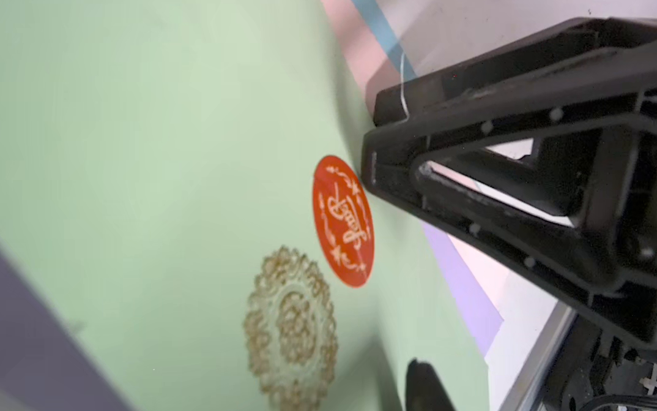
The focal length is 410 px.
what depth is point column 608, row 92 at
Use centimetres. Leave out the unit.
7.6
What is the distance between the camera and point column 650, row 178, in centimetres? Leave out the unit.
8.3
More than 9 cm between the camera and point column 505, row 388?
yes
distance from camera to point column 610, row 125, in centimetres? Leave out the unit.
8.0
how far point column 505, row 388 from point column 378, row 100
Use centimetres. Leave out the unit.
15.6
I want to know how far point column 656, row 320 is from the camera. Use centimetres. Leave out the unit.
8.9
